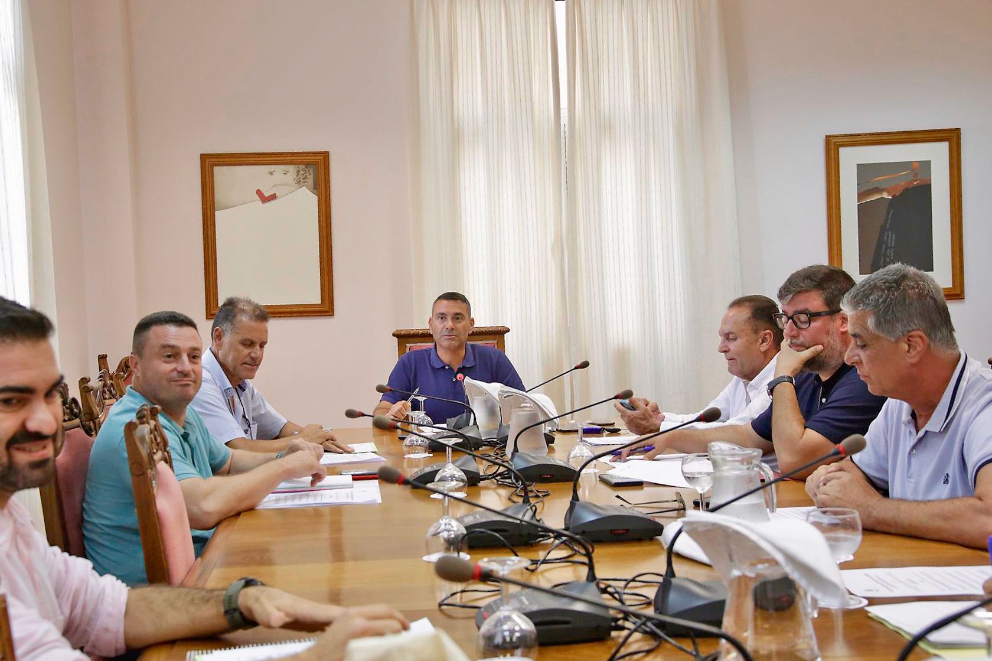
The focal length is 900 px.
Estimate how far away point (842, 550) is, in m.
1.411
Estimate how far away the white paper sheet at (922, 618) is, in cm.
124.9
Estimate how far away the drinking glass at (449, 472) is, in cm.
234.6
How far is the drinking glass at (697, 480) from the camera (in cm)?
185.8
